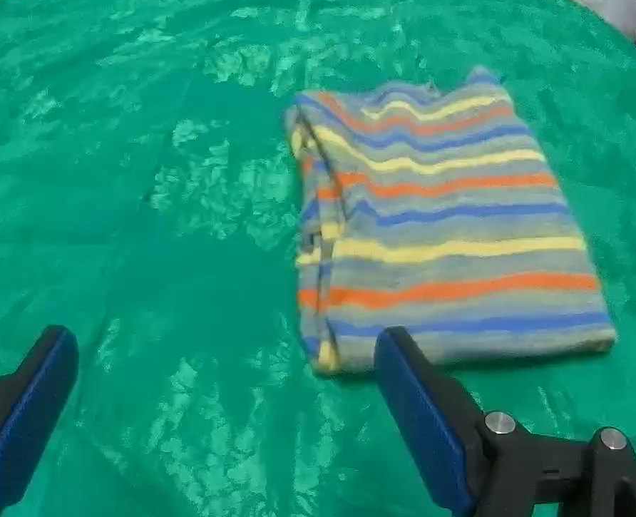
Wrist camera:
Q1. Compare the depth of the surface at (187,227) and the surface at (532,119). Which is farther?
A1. The surface at (532,119).

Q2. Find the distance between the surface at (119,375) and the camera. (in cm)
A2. 20.5 centimeters.

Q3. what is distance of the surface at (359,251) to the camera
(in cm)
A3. 24.9 centimeters.

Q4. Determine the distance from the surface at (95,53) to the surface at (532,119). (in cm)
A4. 50.1 centimeters.

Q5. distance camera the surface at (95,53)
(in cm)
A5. 44.5 centimeters.

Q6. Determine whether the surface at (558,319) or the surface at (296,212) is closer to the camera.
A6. The surface at (558,319).

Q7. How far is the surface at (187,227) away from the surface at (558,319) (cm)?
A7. 23.4 centimeters.

